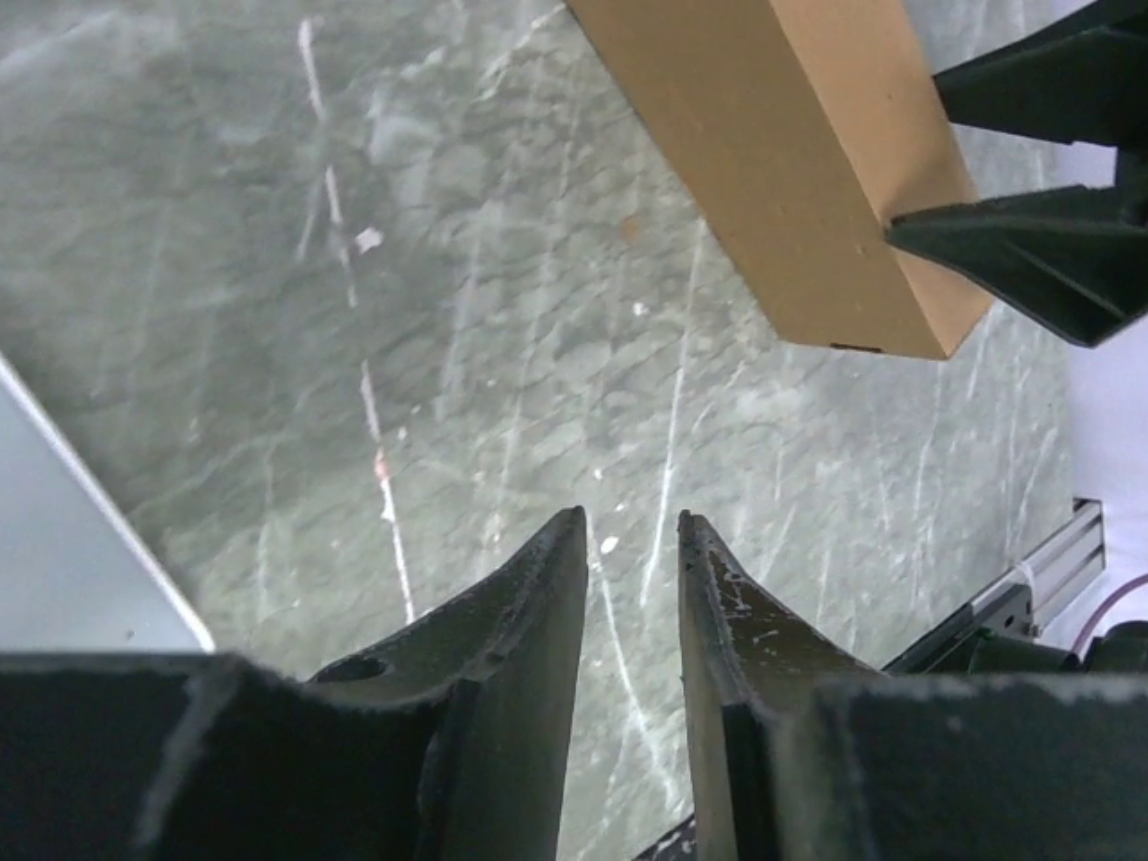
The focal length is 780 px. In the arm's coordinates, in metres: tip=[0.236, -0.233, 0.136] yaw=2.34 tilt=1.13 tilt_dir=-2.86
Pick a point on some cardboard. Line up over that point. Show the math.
Cardboard: pixel (779, 88)
Spot straight below the gripper: (356, 500)
Error right in the picture ~ 0.096 m
Error up in the picture ~ 0.134 m
Picture right, in the arm's axes = (cos(yaw), sin(yaw)) = (cos(2.34), sin(2.34)) = (-0.696, 0.718)
Picture up, in the arm's axes = (-sin(yaw), cos(yaw)) = (-0.718, -0.696)
Move = error right * picture right + error up * picture up = 0.096 * (-0.696, 0.718) + 0.134 * (-0.718, -0.696) = (-0.163, -0.024) m
Target = tip + move = (0.236, -0.233) + (-0.163, -0.024) = (0.073, -0.257) m
Length of the move = sqrt((-0.163)**2 + (-0.024)**2) = 0.165 m
Lined up already (within 0.02 m)? 0.165 >= 0.02, so no
